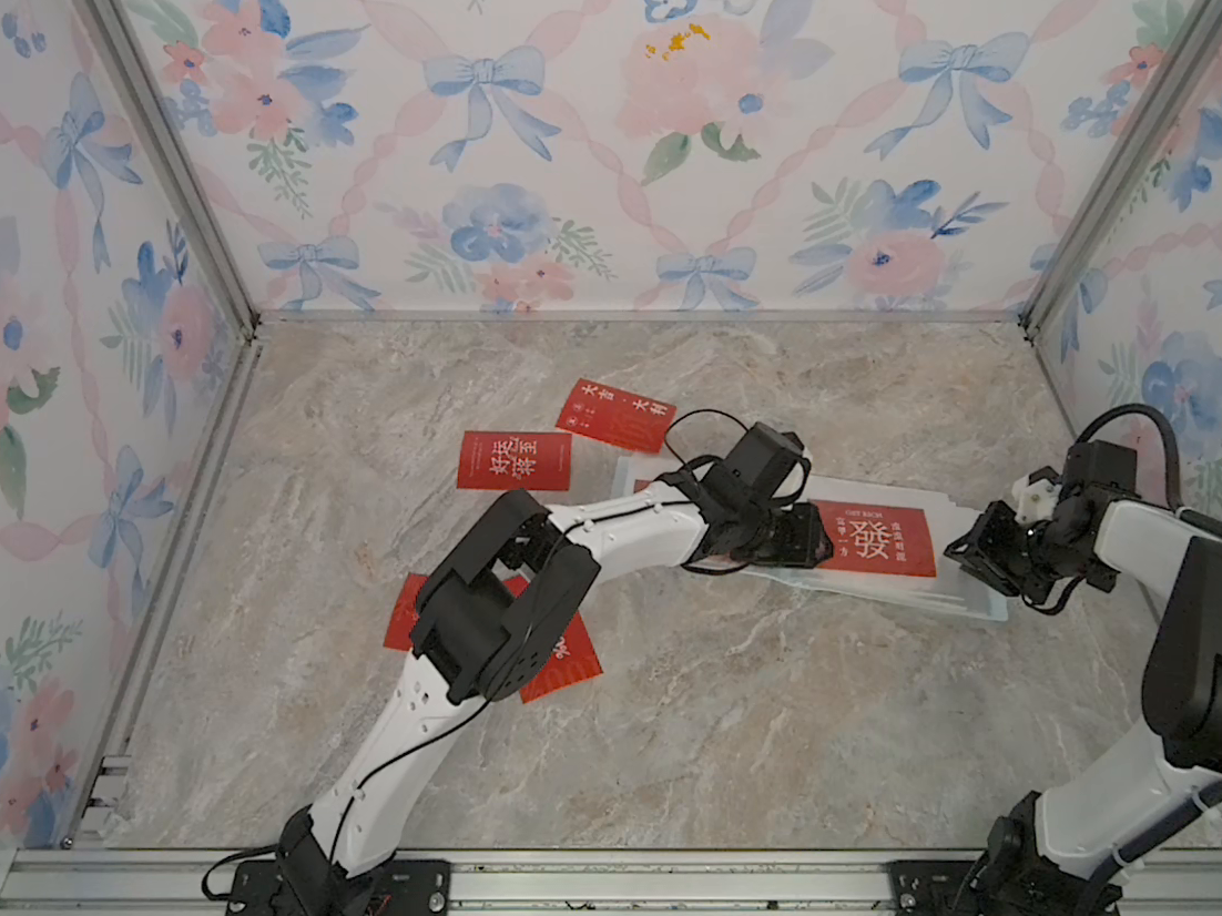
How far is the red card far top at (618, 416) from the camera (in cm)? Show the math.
Endpoints: (568, 402), (669, 431)
Real size ≈ 14.2 cm
Apparent size = sqrt((669 - 568)^2 + (431 - 402)^2) = 105 px
Focal length ≈ 830 px
Depth = focal length * real size / apparent size = 830 * 14.2 / 105 = 112.2 cm
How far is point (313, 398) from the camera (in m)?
1.14
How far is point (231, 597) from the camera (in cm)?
95.4
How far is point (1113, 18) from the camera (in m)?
0.92
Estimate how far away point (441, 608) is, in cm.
60.2
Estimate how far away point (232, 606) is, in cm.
94.6
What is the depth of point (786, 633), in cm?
92.8
